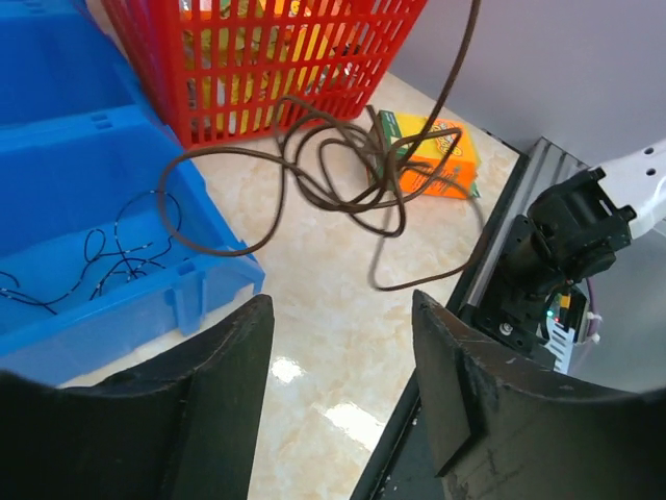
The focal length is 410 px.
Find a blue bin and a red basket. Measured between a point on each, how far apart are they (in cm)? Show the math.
Blue bin: at (73, 171), depth ≈ 31.8 cm
Red basket: at (325, 52), depth ≈ 42.0 cm
Difference in the image plane ≈ 24.2 cm
Depth difference = 42.0 − 31.8 = 10.2 cm
Distance = √(difference in the image plane² + depth difference²) = √(24.2² + 10.2²) = 26.3 cm
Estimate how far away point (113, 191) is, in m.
0.36
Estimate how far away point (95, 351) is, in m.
0.29
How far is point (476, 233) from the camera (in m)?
0.52
